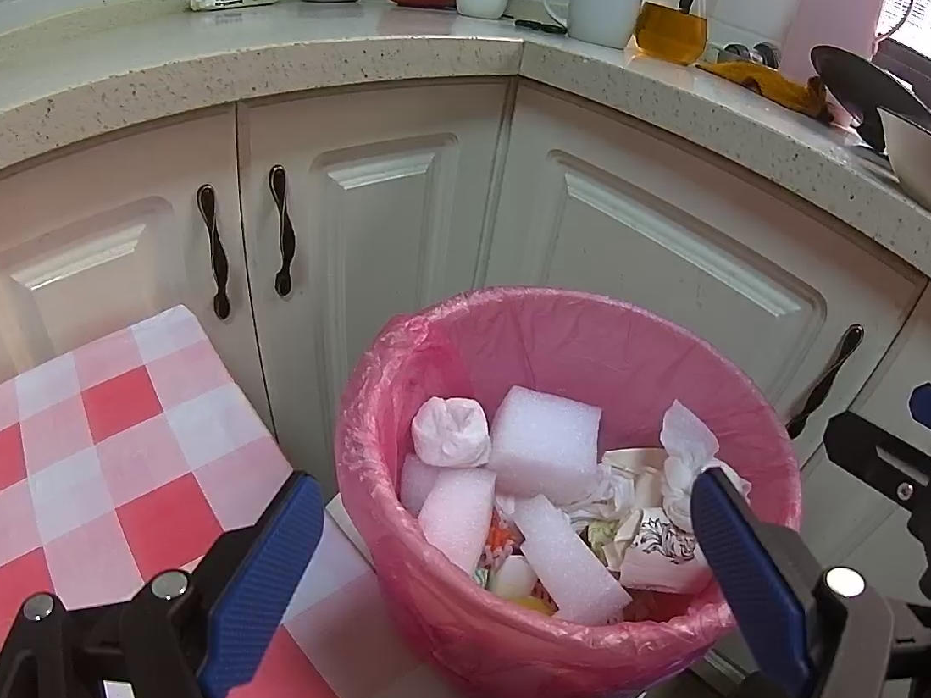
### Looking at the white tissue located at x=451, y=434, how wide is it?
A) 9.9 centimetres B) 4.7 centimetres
B)

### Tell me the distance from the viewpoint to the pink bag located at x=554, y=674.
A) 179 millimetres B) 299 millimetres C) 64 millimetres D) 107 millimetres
A)

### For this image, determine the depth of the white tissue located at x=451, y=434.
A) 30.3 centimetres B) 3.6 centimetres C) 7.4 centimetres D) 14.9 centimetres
A)

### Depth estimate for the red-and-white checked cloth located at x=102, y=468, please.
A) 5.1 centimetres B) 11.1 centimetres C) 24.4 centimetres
C)

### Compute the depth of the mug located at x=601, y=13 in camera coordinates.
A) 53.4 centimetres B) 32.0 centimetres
A)

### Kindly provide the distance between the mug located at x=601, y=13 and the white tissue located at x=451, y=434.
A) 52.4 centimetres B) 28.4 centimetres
A)

